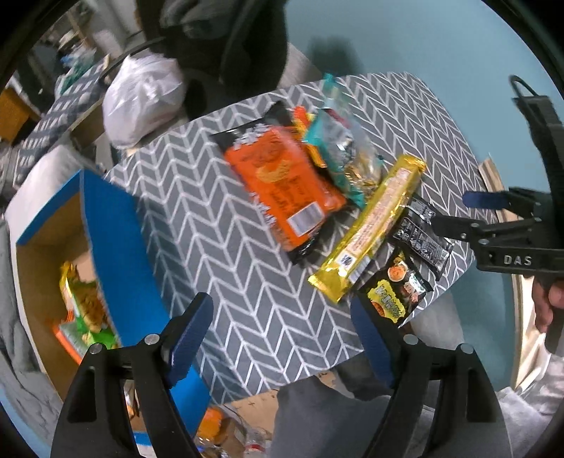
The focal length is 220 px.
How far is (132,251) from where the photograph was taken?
0.20 metres

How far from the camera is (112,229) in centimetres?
17.3

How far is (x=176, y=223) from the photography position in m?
0.24

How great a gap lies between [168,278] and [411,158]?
35.3 centimetres

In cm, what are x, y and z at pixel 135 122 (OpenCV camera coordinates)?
(-34.0, -27.0, 37.0)

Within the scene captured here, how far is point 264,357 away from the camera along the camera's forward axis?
0.23 metres

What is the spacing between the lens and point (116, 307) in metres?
0.14

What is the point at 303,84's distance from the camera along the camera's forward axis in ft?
0.91

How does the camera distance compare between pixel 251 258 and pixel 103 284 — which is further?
pixel 251 258

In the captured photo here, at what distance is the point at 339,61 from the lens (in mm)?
480

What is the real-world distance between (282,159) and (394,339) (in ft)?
0.57

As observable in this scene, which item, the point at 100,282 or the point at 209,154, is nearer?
the point at 100,282

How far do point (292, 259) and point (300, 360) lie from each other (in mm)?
123

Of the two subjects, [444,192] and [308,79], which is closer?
[444,192]

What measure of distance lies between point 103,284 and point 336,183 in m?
0.24

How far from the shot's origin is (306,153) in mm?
200

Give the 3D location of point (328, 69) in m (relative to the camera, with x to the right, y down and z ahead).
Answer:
(0.159, -0.561, 0.552)

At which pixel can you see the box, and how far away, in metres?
(109, 247), 0.159 metres
